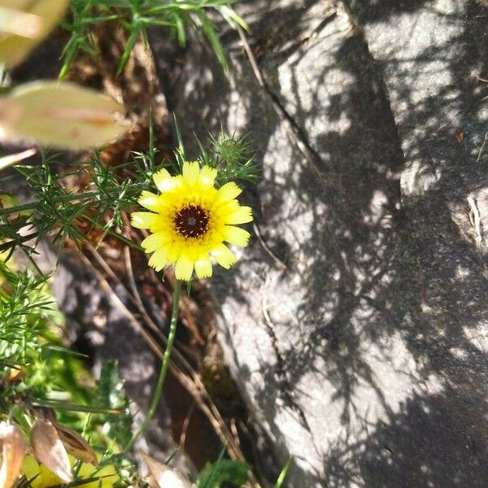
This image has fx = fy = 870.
Which is further into the scene, the dried seed pod at column 50, row 449 or pixel column 138, row 305? -> pixel column 138, row 305
Next: the green stem at column 163, row 368 or pixel column 202, row 108, which is closer to the camera? -> green stem at column 163, row 368
Of pixel column 380, row 323 and pixel column 158, row 316, which has the smaller depth? -> pixel column 380, row 323
